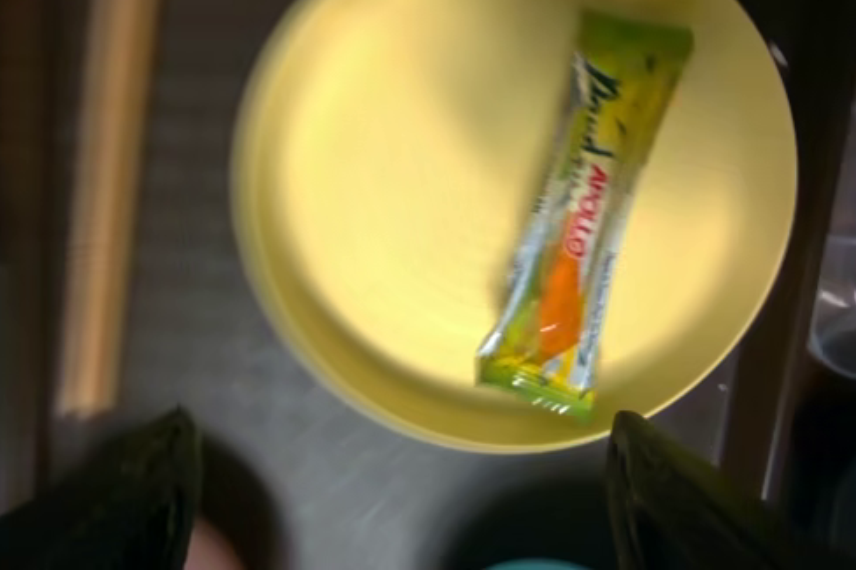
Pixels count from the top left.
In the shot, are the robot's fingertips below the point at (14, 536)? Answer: no
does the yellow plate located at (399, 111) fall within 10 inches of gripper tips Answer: yes
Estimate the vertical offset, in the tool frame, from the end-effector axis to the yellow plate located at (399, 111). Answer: up: 1.3 inches
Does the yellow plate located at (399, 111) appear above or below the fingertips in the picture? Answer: above
